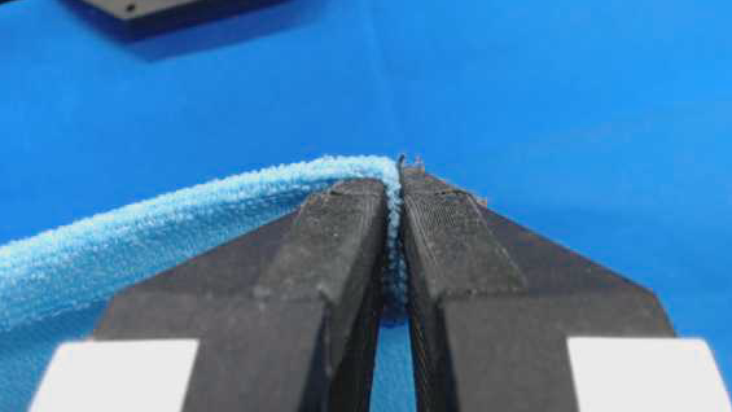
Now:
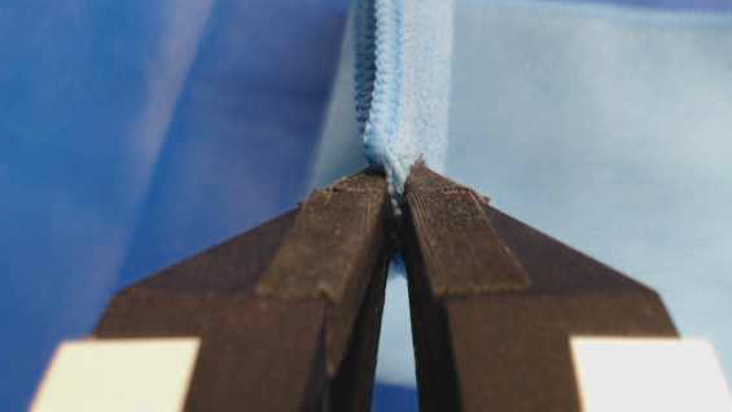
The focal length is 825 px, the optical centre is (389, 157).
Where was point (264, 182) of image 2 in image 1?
out of view
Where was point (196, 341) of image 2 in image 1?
on the gripper
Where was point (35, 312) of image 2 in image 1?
out of view
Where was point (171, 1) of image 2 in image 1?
out of view
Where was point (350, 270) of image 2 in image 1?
on the gripper
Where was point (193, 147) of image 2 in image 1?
out of view
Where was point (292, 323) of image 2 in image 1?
on the gripper
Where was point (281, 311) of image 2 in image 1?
on the gripper
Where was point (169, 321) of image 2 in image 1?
on the gripper
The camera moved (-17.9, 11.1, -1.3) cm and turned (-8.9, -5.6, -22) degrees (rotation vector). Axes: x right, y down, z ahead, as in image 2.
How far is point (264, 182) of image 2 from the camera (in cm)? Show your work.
Match in image 1: out of view, so can't triangulate
Depth by eye ≈ 23.9 cm
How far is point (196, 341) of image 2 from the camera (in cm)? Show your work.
Match in image 1: it moves with the camera, so can't triangulate
Depth by eye ≈ 8.0 cm
